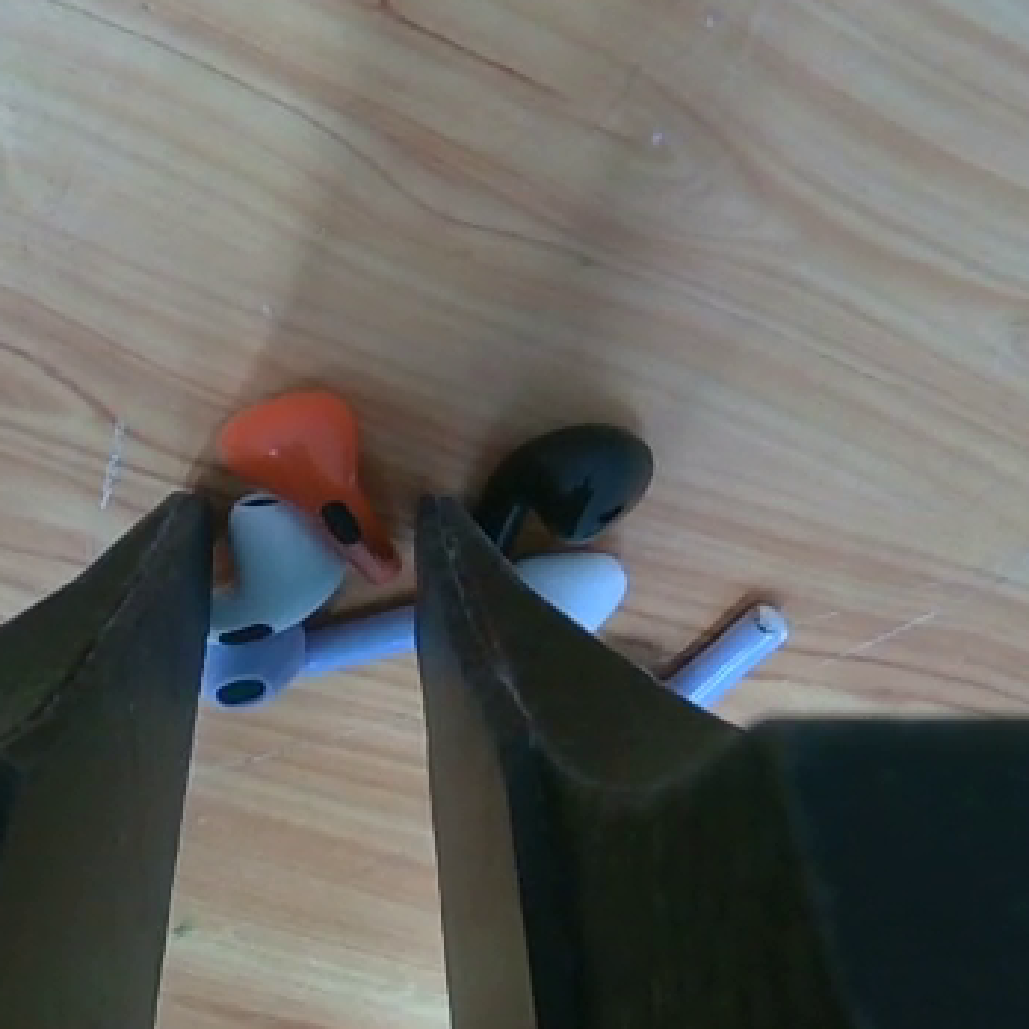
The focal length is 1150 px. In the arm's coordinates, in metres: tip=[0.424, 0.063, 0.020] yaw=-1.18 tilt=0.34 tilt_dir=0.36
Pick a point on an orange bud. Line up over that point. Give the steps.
Orange bud: at (303, 453)
Spot straight below the gripper: (311, 525)
Gap right in the image ≈ -0.001 m
Gap up in the image ≈ 0.012 m
Image right, in the arm's axes = (cos(yaw), sin(yaw)) = (cos(-1.18), sin(-1.18)) = (0.381, -0.925)
Image up, in the arm's axes = (-sin(yaw), cos(yaw)) = (0.925, 0.381)
Move = gap right × image right + gap up × image up = -0.001 × (0.381, -0.925) + 0.012 × (0.925, 0.381) = (0.011, 0.005) m
Goal = tip + move = (0.424, 0.063) + (0.011, 0.005) = (0.435, 0.068) m
Length of the move = √(0.011² + 0.005²) = 0.012 m
Lined up before moving (within 0.02 m)? 0.012 < 0.02, so yes
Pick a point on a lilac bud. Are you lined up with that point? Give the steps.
Lilac bud: at (229, 657)
Spot straight below the gripper: (311, 525)
Gap right in the image ≈ -0.012 m
Gap up in the image ≈ -0.020 m
Image right, in the arm's axes = (cos(yaw), sin(yaw)) = (cos(-1.18), sin(-1.18)) = (0.381, -0.925)
Image up, in the arm's axes = (-sin(yaw), cos(yaw)) = (0.925, 0.381)
Move = gap right × image right + gap up × image up = -0.012 × (0.381, -0.925) + (-0.020) × (0.925, 0.381) = (-0.023, 0.003) m
Goal = tip + move = (0.424, 0.063) + (-0.023, 0.003) = (0.401, 0.066) m
Length of the move = √((-0.023)² + 0.003²) = 0.023 m
Lined up (within 0.02 m)? 0.023 ≥ 0.02, so no
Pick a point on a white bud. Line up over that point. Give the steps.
White bud: at (267, 563)
Spot straight below the gripper: (311, 525)
Gap right in the image ≈ -0.006 m
Gap up in the image ≈ -0.003 m
Image right, in the arm's axes = (cos(yaw), sin(yaw)) = (cos(-1.18), sin(-1.18)) = (0.381, -0.925)
Image up, in the arm's axes = (-sin(yaw), cos(yaw)) = (0.925, 0.381)
Move = gap right × image right + gap up × image up = -0.006 × (0.381, -0.925) + (-0.003) × (0.925, 0.381) = (-0.005, 0.004) m
Goal = tip + move = (0.424, 0.063) + (-0.005, 0.004) = (0.419, 0.067) m
Length of the move = √((-0.005)² + 0.004²) = 0.006 m
Lined up before moving (within 0.02 m)? 0.006 < 0.02, so yes
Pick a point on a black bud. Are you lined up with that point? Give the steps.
Black bud: at (575, 480)
Spot straight below the gripper: (311, 525)
Gap right in the image ≈ 0.033 m
Gap up in the image ≈ 0.008 m
Image right, in the arm's axes = (cos(yaw), sin(yaw)) = (cos(-1.18), sin(-1.18)) = (0.381, -0.925)
Image up, in the arm's axes = (-sin(yaw), cos(yaw)) = (0.925, 0.381)
Move = gap right × image right + gap up × image up = 0.033 × (0.381, -0.925) + 0.008 × (0.925, 0.381) = (0.020, -0.027) m
Goal = tip + move = (0.424, 0.063) + (0.020, -0.027) = (0.444, 0.036) m
Length of the move = √(0.020² + (-0.027)²) = 0.034 m
Lined up (within 0.02 m)? 0.034 ≥ 0.02, so no
